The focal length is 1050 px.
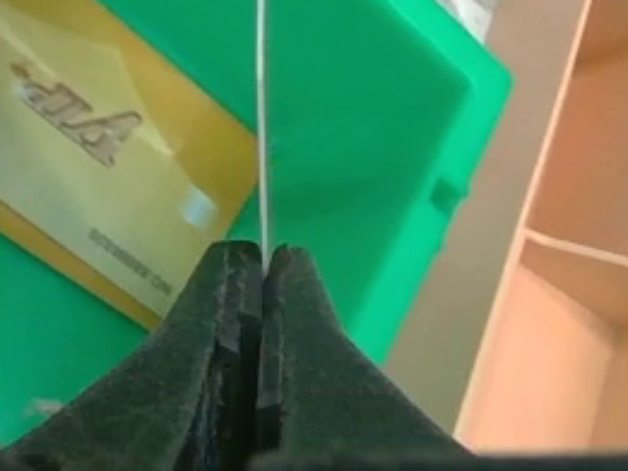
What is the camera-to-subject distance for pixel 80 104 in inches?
9.68

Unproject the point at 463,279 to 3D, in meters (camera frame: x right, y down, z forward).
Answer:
(0.040, 0.011, 0.283)

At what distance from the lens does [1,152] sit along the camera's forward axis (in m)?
0.23

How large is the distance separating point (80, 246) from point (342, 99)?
70 mm

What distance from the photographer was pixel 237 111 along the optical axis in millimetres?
268

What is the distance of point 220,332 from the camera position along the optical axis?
107mm

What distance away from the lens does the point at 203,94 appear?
26.5cm

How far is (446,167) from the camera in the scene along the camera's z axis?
213 millimetres

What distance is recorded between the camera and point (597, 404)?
0.981ft

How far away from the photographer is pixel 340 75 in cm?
23.2

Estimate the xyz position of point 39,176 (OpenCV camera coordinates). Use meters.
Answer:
(-0.063, -0.014, 0.239)

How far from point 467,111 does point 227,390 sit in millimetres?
135

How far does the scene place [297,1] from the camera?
0.22 meters

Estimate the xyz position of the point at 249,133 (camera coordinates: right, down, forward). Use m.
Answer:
(-0.017, -0.027, 0.272)
